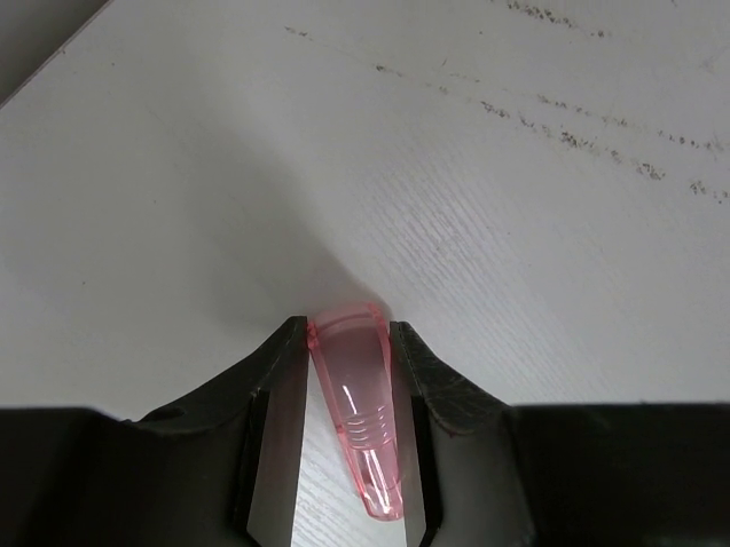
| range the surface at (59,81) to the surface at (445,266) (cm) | 12.8 |
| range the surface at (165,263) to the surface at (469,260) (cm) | 10.0 |
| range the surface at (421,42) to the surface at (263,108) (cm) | 5.2 |
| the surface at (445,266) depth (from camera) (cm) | 15.4 |
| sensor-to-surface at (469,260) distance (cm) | 15.5 |
